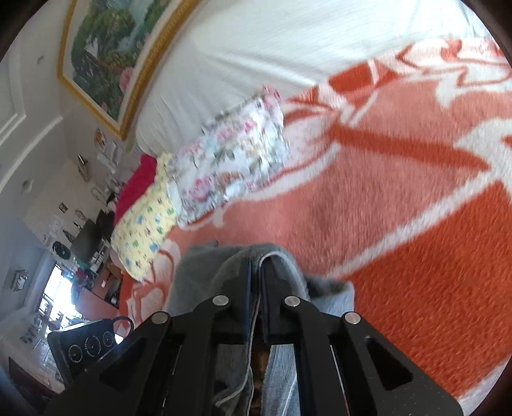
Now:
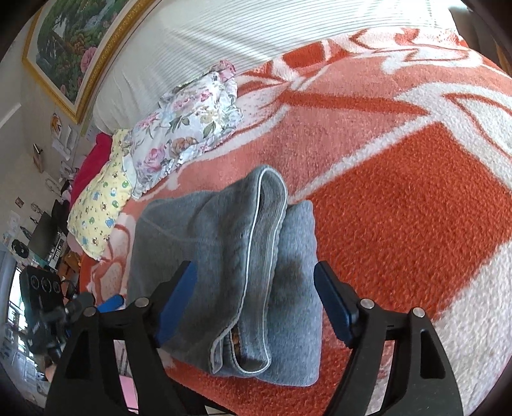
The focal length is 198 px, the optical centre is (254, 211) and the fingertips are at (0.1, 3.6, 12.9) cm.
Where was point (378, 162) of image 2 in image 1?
[433, 238]
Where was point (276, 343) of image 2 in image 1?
out of view
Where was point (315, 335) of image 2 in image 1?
out of view
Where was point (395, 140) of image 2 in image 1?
[453, 206]
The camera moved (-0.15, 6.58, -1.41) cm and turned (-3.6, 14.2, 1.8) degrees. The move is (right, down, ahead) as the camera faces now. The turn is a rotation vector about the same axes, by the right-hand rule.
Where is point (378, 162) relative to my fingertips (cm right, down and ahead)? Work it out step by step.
Match in image 1: (433, 238)
Lens distortion: too large to triangulate
Depth by eye ≈ 18.1 cm
Right of the camera ≈ 13.6 cm
Down from the camera ≈ -5.3 cm
Offset = (right, down, depth) − fingertips = (13.6, -5.3, 18.1) − (0.1, 3.6, 12.9) = (13.5, -8.9, 5.2) cm
If I closed now, would that point be between the fingertips? no
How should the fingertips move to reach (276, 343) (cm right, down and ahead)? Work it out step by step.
Match in image 1: out of view, so can't triangulate
Depth by eye ≈ 11.5 cm
Right of the camera ≈ 1.6 cm
Down from the camera ≈ 9.3 cm
Offset = (right, down, depth) − fingertips = (1.6, 9.3, 11.5) − (0.1, 3.6, 12.9) = (1.5, 5.7, -1.4) cm
If I closed now, would that point be between the fingertips? no
